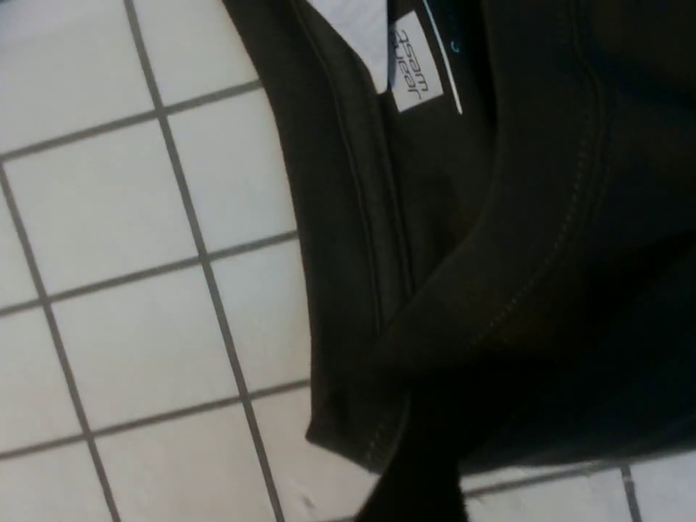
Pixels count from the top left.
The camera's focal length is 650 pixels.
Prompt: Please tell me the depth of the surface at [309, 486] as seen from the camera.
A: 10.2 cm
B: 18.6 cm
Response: B

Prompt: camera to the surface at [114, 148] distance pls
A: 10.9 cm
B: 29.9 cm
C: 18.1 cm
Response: C

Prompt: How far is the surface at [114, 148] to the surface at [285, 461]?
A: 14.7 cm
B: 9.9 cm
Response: B

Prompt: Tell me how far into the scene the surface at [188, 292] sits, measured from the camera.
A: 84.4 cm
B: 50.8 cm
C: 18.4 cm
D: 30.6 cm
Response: C

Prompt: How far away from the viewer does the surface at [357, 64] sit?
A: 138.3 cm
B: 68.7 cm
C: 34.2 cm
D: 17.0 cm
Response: D

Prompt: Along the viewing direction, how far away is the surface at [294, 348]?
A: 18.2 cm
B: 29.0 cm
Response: A

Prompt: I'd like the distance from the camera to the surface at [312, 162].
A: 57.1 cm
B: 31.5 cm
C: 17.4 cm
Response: C

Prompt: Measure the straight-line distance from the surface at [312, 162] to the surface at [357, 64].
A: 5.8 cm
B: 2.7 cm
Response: B

